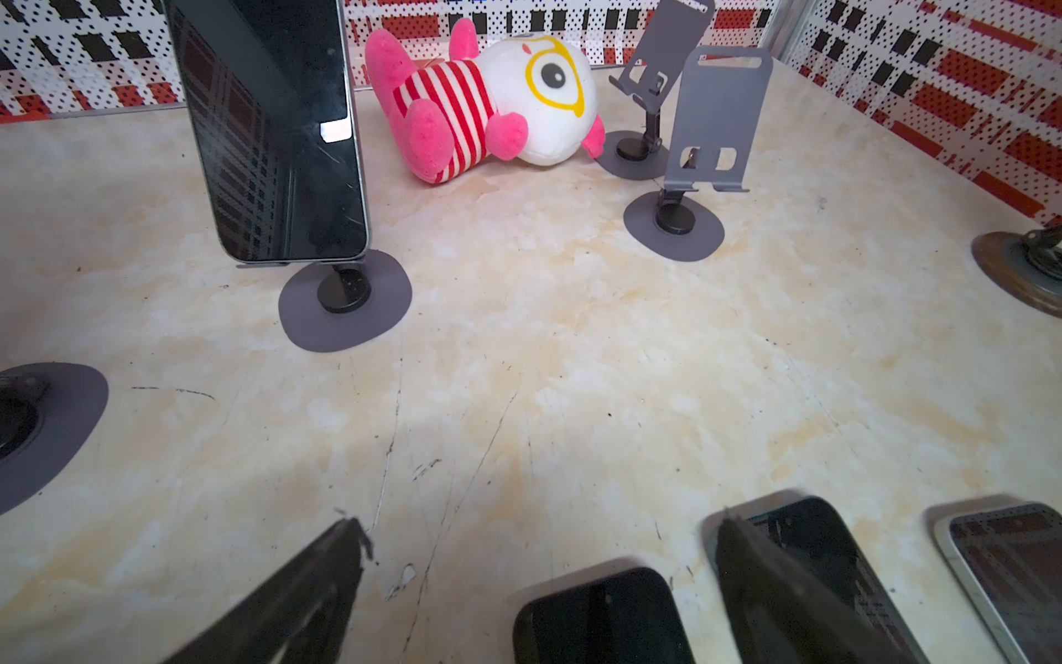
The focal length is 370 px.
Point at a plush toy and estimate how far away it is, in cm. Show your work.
Pixel: (506, 102)
Endpoints: (384, 110), (591, 77)
Span in pixels = sqrt((591 - 384)^2 + (110 - 77)^2) = 210 px
True span ≈ 17.5 cm
Depth = focal length * true span / span in pixels = 370 * 17.5 / 210 = 30.8 cm
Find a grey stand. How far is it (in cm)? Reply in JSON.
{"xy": [378, 296], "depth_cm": 25.8}
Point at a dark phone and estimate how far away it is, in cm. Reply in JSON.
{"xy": [805, 527], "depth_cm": 18.4}
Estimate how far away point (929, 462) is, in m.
0.217
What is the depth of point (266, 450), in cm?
19.8
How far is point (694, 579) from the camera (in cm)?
17.8
